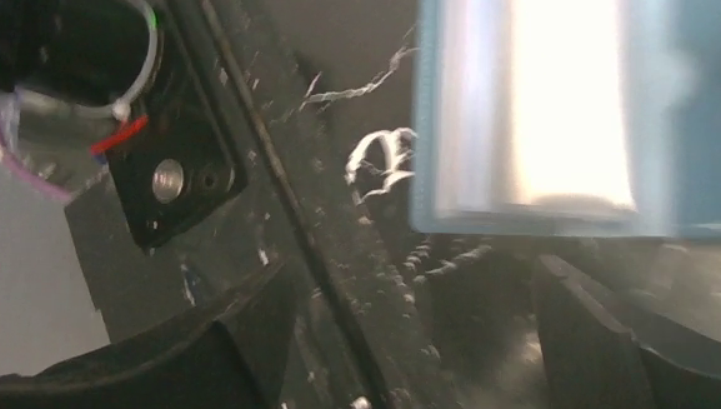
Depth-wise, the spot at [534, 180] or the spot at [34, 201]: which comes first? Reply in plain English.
From the camera's viewpoint, the closer of the spot at [534, 180] and the spot at [34, 201] is the spot at [534, 180].

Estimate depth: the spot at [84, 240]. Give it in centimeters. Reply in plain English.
The z-distance from the camera to the spot at [84, 240] is 31.2cm.

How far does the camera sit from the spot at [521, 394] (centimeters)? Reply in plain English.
In camera coordinates, the spot at [521, 394] has a depth of 19.6cm.

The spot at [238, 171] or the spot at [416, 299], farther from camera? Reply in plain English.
Measured from the camera, the farther of the spot at [238, 171] and the spot at [416, 299] is the spot at [238, 171].

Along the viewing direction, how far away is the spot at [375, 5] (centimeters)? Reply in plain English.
The spot at [375, 5] lies at roughly 24.5cm from the camera.

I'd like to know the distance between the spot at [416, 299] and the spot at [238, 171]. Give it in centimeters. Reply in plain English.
Measured in 3D, the distance from the spot at [416, 299] to the spot at [238, 171] is 11.0cm.

